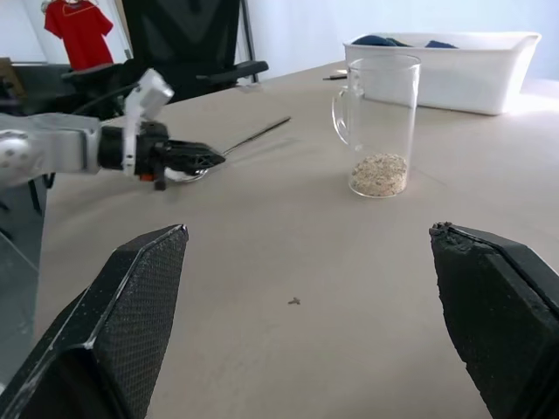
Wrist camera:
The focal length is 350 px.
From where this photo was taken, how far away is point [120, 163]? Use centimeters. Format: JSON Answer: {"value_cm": 35.7}
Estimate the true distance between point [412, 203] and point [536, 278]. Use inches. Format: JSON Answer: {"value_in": 9.5}
